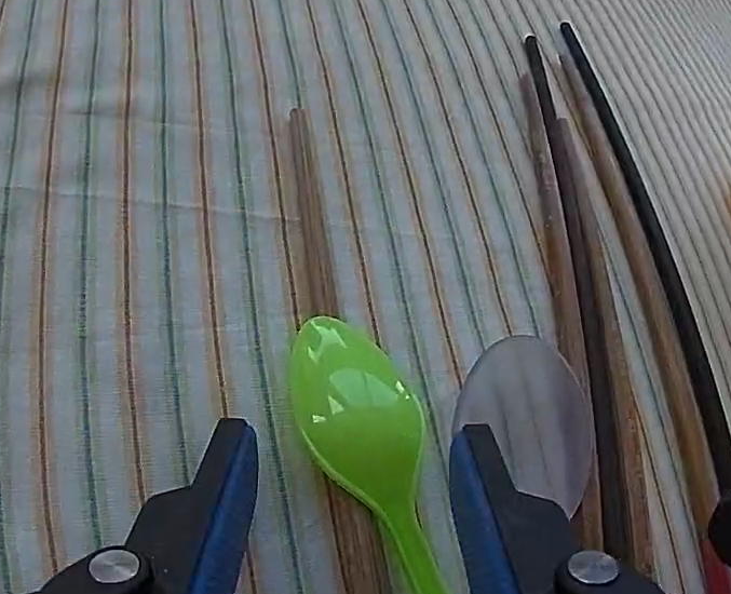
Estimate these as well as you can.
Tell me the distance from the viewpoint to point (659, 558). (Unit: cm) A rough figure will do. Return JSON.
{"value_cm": 15}

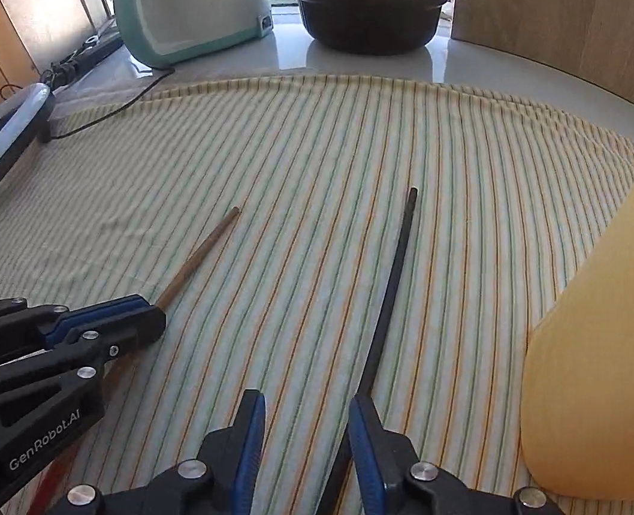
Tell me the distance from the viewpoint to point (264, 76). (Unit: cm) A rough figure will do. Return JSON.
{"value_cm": 31}

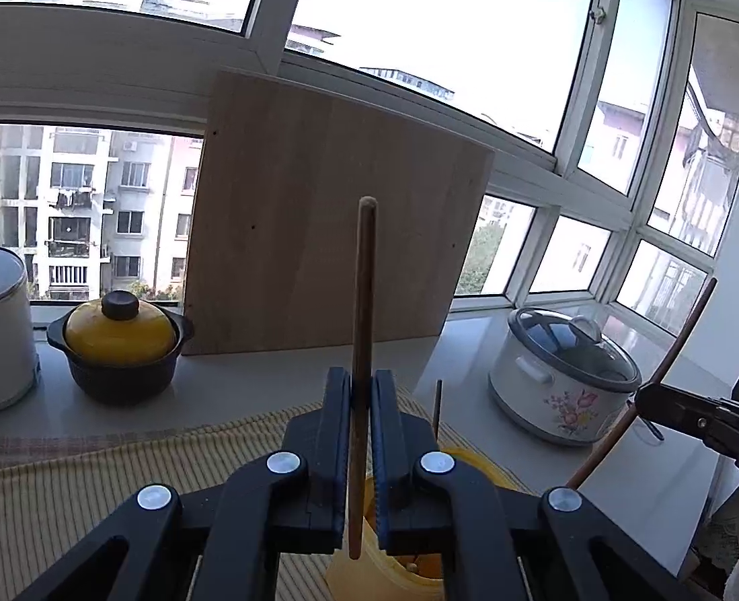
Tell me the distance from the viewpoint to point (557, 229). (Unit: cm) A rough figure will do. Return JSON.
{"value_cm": 125}

